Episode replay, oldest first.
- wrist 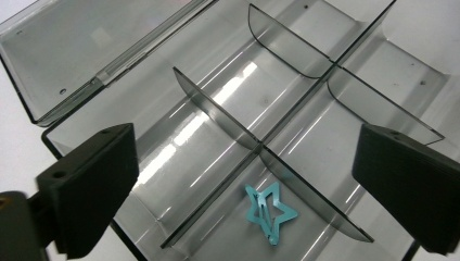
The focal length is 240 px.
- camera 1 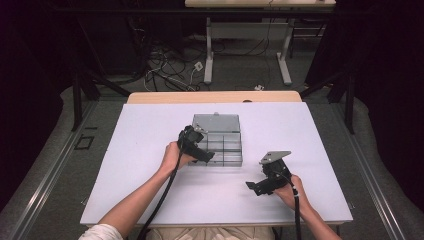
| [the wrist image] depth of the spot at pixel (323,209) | 109 mm |
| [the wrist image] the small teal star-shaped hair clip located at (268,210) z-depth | 120 mm |
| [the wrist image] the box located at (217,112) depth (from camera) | 120 mm |
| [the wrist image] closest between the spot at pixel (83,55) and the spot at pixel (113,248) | the spot at pixel (113,248) |
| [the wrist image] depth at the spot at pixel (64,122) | 92 mm |
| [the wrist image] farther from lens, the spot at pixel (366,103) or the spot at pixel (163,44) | the spot at pixel (163,44) |
